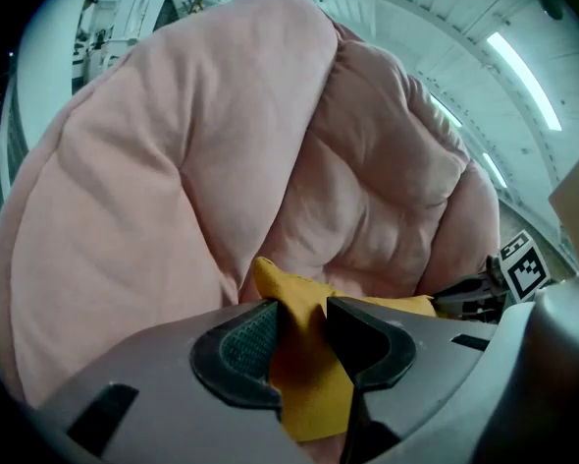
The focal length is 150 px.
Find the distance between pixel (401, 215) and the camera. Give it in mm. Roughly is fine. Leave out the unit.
208

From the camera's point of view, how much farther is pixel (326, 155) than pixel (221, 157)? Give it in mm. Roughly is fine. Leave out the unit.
60

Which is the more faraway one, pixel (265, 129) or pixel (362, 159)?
pixel (362, 159)

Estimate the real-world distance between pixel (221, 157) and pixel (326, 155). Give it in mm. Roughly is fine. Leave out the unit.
122

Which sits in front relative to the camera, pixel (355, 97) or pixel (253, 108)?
pixel (253, 108)

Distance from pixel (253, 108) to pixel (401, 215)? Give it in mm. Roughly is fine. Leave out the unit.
256

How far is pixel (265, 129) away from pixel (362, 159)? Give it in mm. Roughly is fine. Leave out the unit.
127

